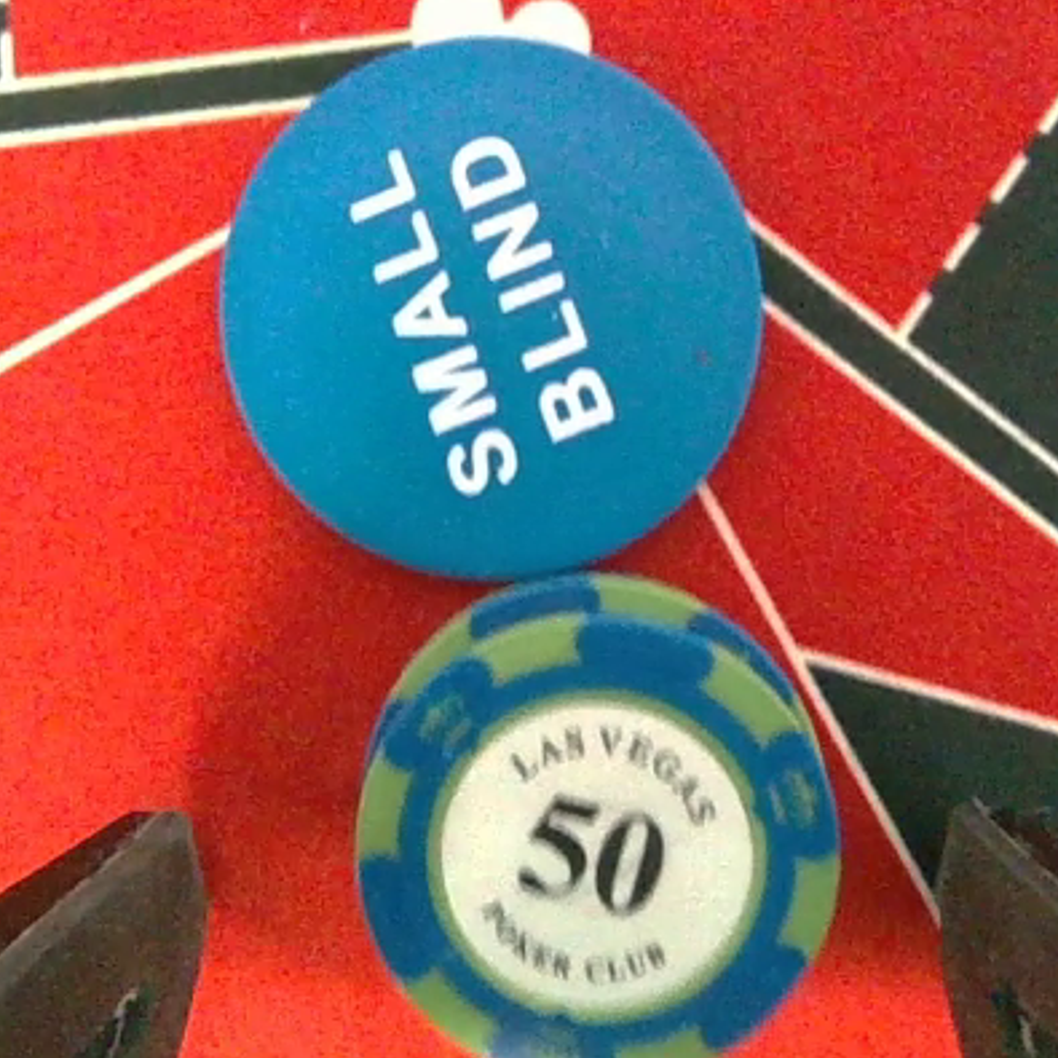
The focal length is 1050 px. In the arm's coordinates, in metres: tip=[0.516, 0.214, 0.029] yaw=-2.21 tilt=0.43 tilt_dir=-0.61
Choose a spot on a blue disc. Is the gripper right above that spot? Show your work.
Blue disc: at (494, 320)
Where the gripper would land: (569, 872)
Gap right in the picture ~ -0.007 m
Gap up in the picture ~ 0.050 m
Picture right, in the arm's axes = (cos(yaw), sin(yaw)) = (cos(-2.21), sin(-2.21)) = (-0.597, -0.803)
Picture up, in the arm's axes = (-sin(yaw), cos(yaw)) = (0.803, -0.597)
Move = gap right * picture right + gap up * picture up = -0.007 * (-0.597, -0.803) + 0.050 * (0.803, -0.597) = (0.044, -0.024) m
Goal = tip + move = (0.516, 0.214) + (0.044, -0.024) = (0.560, 0.190) m
Length of the move = sqrt(0.044**2 + (-0.024)**2) = 0.050 m
Lined up (within 0.02 m)? 0.050 >= 0.02, so no
